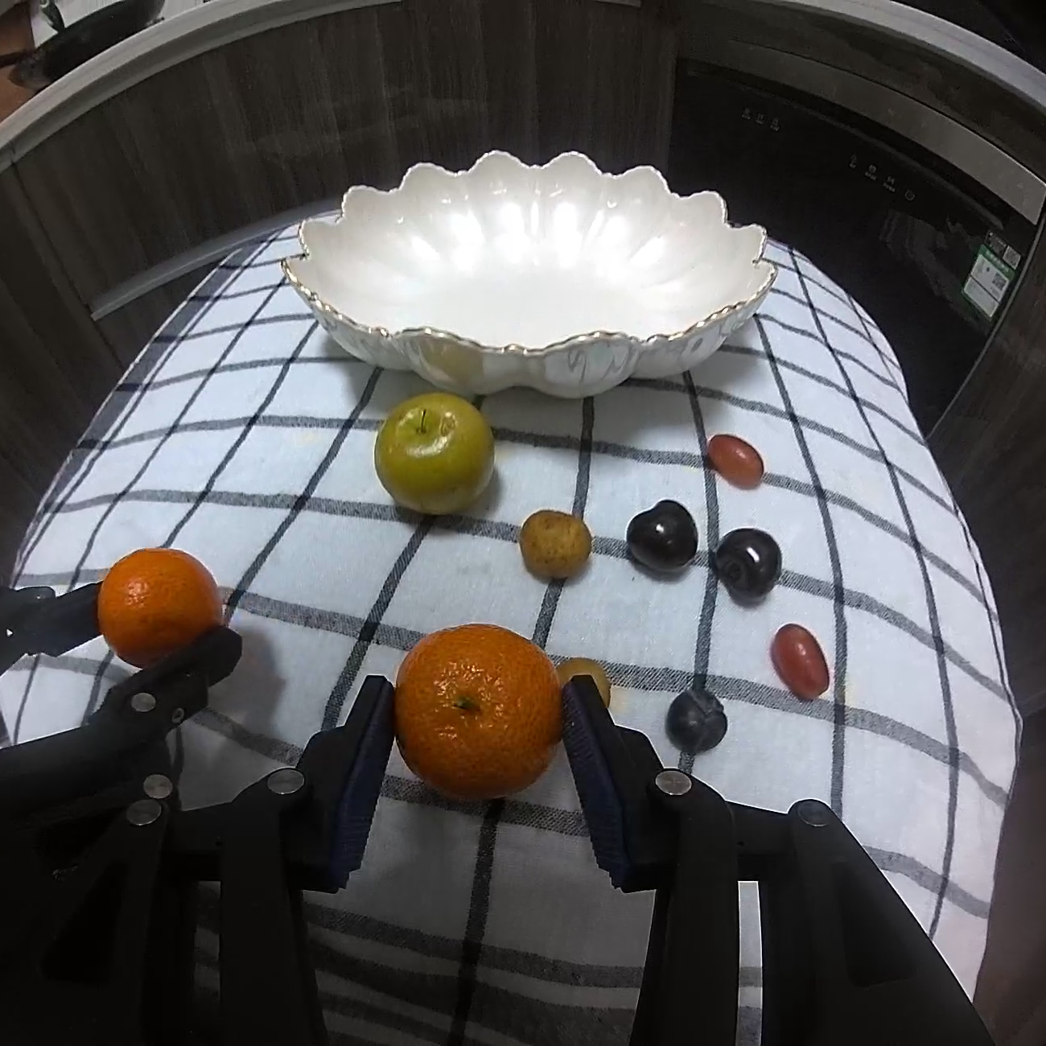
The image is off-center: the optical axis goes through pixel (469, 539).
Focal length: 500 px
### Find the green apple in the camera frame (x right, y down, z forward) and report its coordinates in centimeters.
-1.7, -3.6, 17.8

